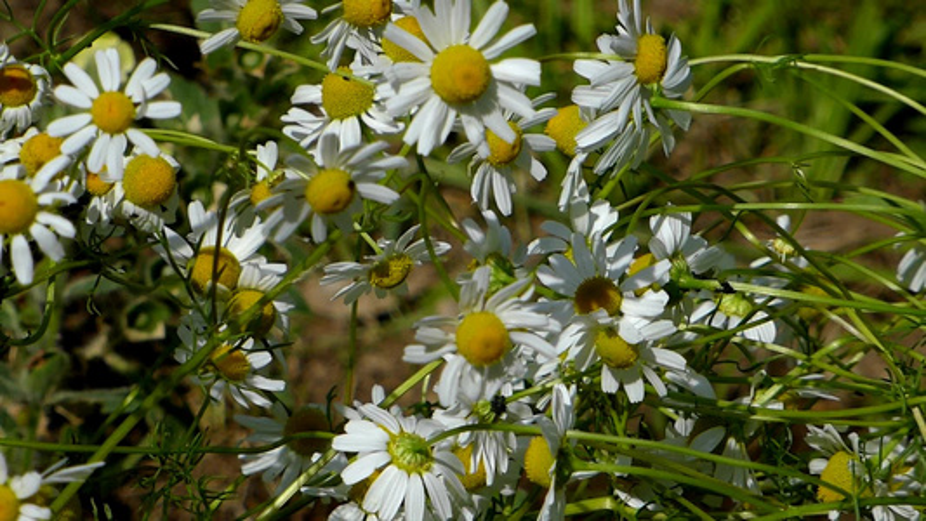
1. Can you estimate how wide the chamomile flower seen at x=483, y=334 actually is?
Around 2.0 centimeters
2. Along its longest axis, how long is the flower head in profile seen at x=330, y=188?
Around 2.1 centimeters
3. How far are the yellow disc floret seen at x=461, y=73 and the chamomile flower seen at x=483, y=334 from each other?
Around 3.8 centimeters
